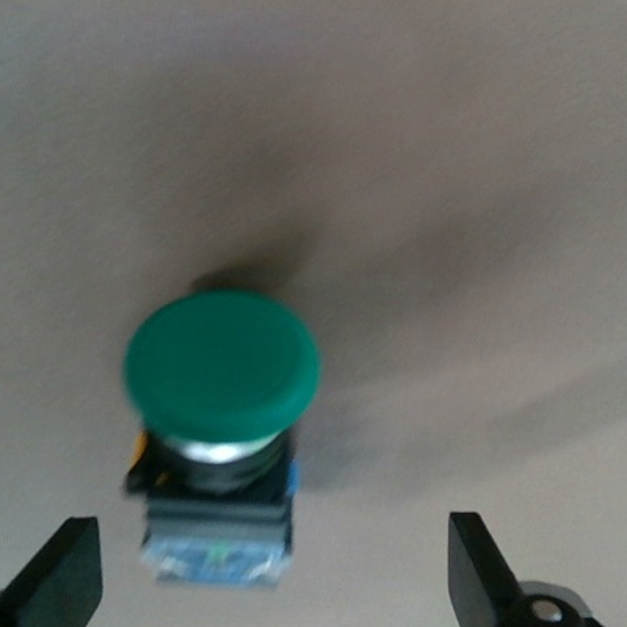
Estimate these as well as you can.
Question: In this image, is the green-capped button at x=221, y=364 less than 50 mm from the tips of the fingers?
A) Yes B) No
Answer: B

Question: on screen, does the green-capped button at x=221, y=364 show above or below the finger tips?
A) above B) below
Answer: A

